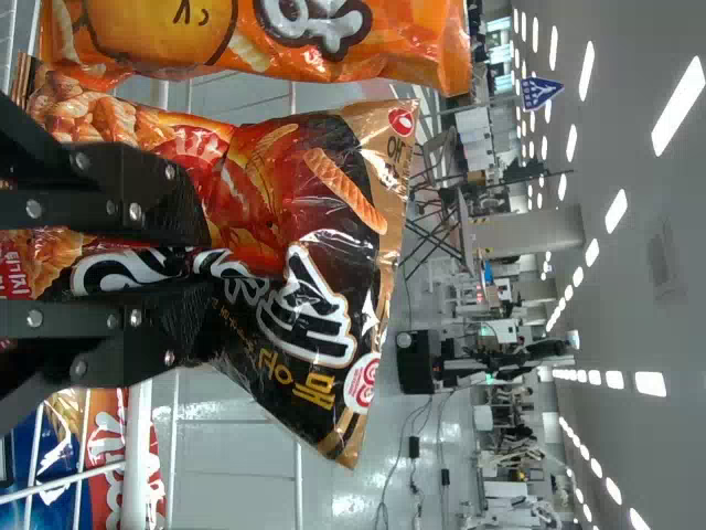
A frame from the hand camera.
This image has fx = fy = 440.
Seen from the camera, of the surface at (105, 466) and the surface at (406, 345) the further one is the surface at (406, 345).
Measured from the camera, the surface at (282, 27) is 20.5 centimeters away.
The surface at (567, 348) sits 369.7 centimeters from the camera.
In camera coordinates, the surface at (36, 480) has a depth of 20.2 centimeters.
